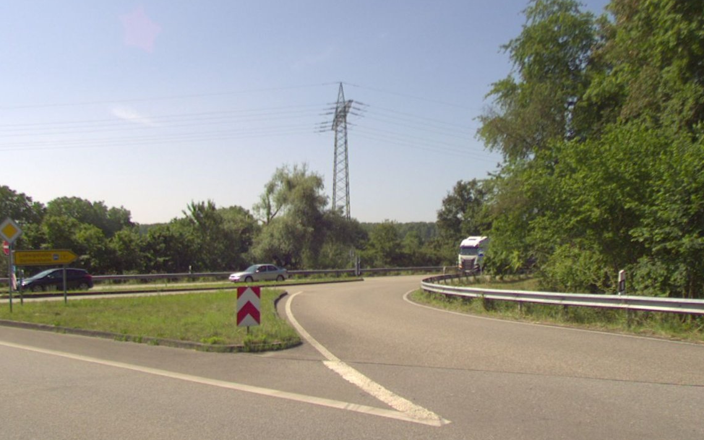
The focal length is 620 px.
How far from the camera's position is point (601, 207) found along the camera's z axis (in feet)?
74.3

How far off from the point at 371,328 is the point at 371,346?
339 cm

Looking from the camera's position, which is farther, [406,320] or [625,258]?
[625,258]

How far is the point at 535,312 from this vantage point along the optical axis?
17.6 metres

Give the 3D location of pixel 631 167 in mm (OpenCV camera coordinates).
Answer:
(9503, -1710, 21634)

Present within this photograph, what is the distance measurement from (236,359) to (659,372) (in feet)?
22.6

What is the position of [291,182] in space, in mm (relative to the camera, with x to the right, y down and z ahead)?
(-6827, -4039, 69576)

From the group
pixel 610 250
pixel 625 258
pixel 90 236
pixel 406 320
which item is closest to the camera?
pixel 406 320

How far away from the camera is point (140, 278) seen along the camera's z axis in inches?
2246

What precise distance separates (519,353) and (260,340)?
180 inches

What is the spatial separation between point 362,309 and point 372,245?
53.1 m

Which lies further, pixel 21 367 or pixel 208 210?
pixel 208 210

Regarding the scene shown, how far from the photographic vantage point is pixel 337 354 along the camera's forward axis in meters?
10.6

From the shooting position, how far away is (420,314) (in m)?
19.8

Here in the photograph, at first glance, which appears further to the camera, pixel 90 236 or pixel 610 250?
pixel 90 236

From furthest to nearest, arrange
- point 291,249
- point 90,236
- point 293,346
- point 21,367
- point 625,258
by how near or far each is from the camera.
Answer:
point 291,249 → point 90,236 → point 625,258 → point 293,346 → point 21,367

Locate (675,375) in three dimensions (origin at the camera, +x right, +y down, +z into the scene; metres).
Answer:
(4.34, 2.03, 8.35)

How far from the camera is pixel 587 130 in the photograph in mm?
37044

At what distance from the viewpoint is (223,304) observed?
72.9 ft

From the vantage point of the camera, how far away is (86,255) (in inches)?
2101

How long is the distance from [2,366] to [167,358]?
2.55 m

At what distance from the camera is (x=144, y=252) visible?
56.1 m

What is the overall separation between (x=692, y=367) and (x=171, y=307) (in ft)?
51.2
